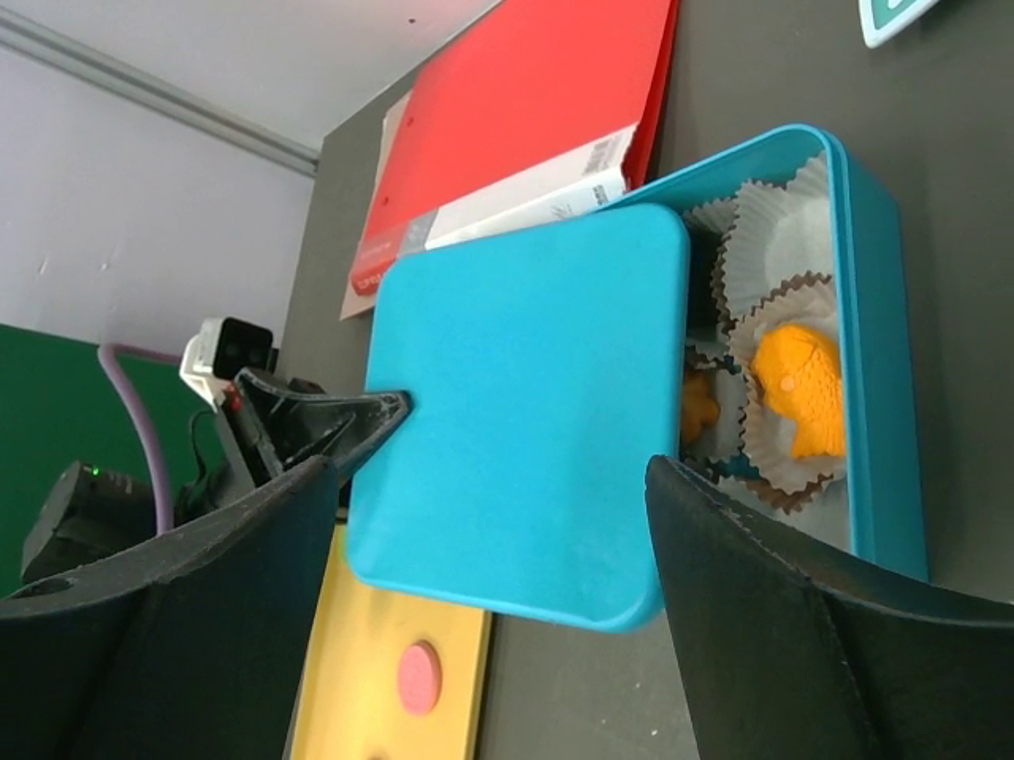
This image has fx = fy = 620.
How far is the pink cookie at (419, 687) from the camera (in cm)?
38.8
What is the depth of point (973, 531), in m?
0.21
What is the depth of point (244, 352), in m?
0.41
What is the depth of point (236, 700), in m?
0.09
